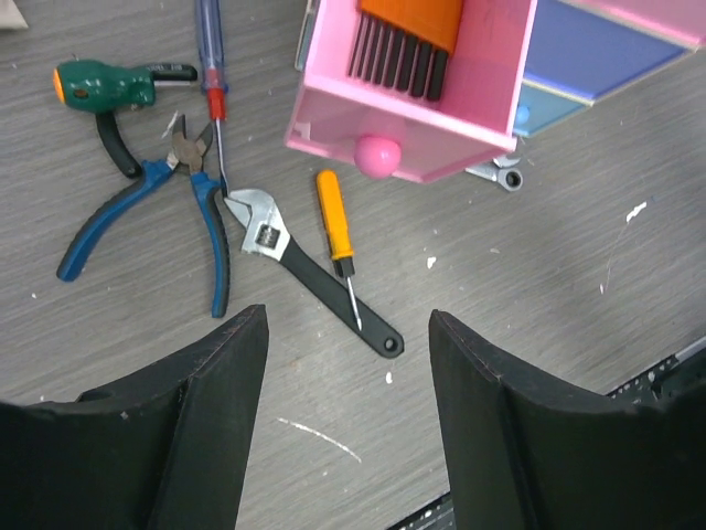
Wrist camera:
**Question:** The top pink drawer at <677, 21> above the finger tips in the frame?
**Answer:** Yes.

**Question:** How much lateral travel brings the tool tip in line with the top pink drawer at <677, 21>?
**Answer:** Approximately 7.2 inches to the right.

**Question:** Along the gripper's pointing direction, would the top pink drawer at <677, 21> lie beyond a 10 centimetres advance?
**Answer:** Yes.

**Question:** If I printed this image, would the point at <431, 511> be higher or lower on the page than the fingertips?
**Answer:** In the image, the point at <431, 511> appears lower than the fingertips.

